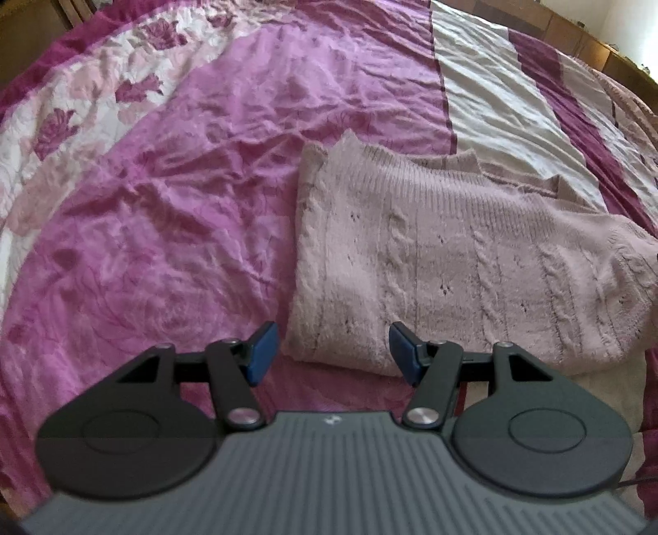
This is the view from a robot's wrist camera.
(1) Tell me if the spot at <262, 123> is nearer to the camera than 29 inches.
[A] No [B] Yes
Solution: [B] Yes
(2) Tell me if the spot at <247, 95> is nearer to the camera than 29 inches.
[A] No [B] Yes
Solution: [B] Yes
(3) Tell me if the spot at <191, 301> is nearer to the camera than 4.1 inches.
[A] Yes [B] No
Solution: [B] No
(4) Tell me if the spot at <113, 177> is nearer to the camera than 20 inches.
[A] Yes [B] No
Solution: [A] Yes
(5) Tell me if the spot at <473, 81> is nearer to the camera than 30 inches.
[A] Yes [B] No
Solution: [A] Yes
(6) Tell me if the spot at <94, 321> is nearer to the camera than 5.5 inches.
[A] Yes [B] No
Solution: [B] No
